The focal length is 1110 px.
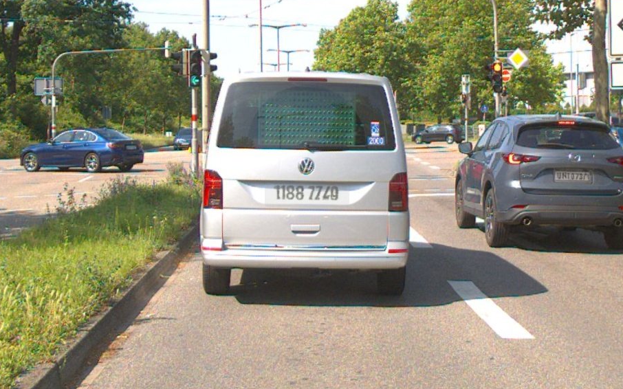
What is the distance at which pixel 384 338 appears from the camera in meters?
8.11

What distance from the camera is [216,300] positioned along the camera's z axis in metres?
9.55

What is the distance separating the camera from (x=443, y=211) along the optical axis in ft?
66.2

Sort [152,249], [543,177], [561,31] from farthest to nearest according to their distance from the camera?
[561,31] > [543,177] > [152,249]

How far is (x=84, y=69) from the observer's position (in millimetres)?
72887

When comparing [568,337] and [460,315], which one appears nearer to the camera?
[568,337]

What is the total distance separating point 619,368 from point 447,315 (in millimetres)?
2036

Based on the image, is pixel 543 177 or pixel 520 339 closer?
pixel 520 339

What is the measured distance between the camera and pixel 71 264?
29.8 feet

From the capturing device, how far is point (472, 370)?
710 cm

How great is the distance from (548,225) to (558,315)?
16.8 feet

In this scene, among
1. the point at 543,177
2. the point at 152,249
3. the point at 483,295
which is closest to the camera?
the point at 483,295

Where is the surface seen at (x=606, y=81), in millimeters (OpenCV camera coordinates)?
(6414, -2327, 23874)

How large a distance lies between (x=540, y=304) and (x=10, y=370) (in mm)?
5153

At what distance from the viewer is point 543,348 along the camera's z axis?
7.84m

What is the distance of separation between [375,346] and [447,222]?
10.3 metres

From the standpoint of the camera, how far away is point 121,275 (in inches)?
370

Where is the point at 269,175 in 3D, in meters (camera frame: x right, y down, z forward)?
(-0.35, -0.15, 9.18)

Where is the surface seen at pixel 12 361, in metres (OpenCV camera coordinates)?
(-1.64, 0.87, 6.22)

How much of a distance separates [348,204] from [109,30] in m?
72.6

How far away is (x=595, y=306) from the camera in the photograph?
961cm

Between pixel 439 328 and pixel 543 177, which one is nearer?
pixel 439 328

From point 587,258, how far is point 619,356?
5.81 meters
